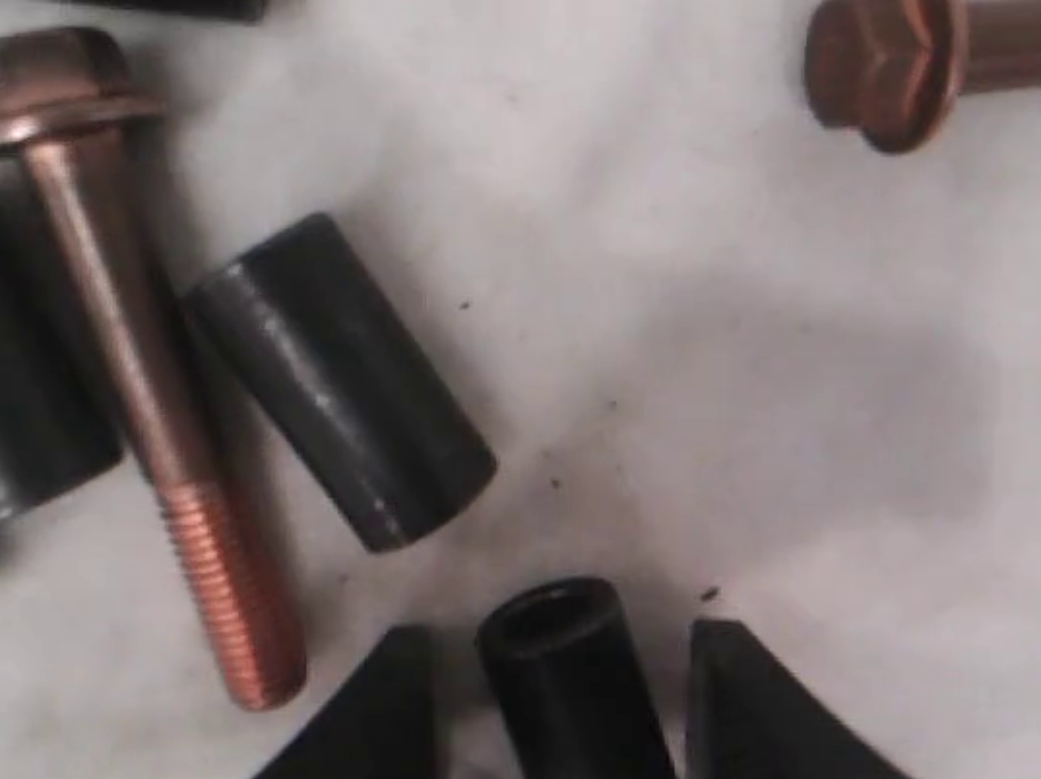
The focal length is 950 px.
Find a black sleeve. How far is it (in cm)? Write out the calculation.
Location: (584, 766)
Opposite edges: (520, 766), (656, 714)
Apparent span = √((656 − 520)² + (766 − 714)²) = 146 px
Physical span ≈ 1.8 cm
Depth = focal length × physical span / apparent span = 950 × 1.8 / 146 = 11.7 cm
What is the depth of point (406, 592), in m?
0.12
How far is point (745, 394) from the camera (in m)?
0.12
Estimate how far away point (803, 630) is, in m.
0.13
